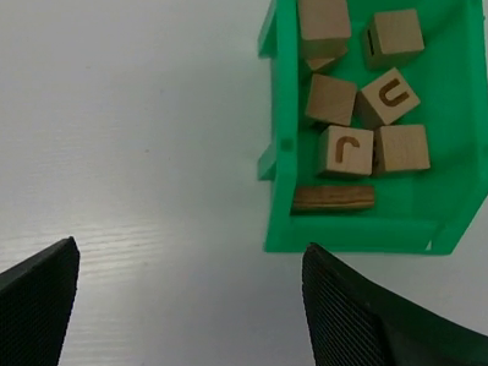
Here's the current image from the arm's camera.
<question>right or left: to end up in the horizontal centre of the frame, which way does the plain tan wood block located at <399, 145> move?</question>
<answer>Left.</answer>
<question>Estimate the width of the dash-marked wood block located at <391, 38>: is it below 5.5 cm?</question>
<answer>Yes.</answer>
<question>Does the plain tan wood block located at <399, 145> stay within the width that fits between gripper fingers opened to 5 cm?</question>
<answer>Yes.</answer>
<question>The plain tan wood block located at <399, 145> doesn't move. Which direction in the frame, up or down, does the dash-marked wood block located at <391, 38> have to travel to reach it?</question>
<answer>Down.</answer>
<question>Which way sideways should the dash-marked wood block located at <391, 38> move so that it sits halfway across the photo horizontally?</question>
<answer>Left.</answer>
